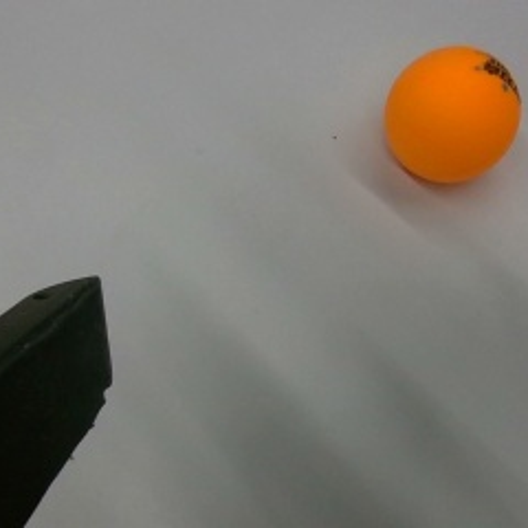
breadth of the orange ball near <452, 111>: 3.7 centimetres.
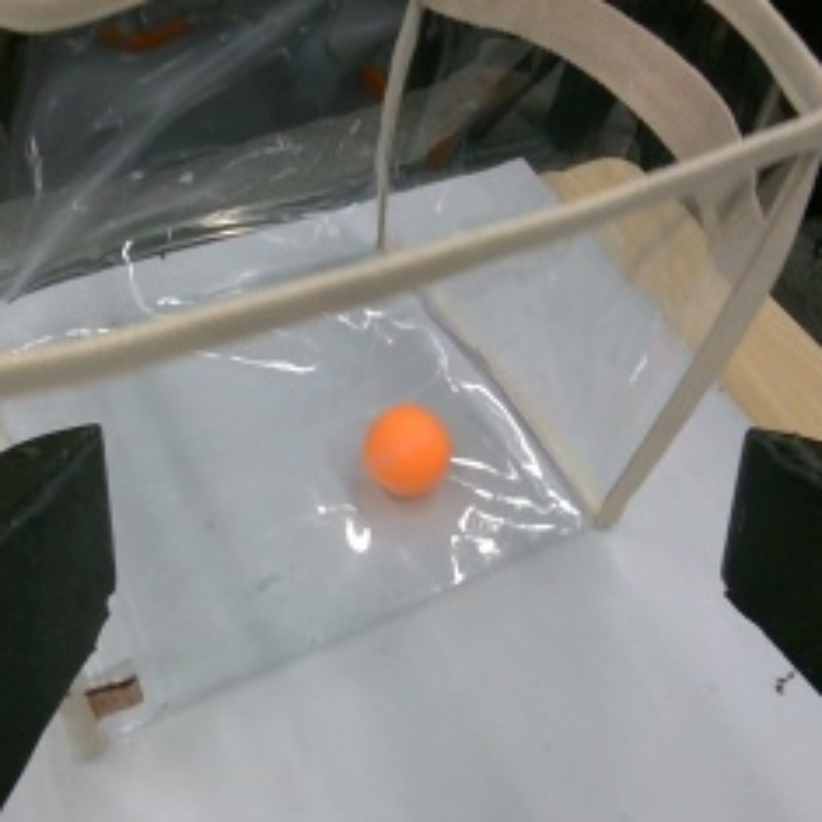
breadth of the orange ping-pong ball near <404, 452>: 3.8 centimetres.
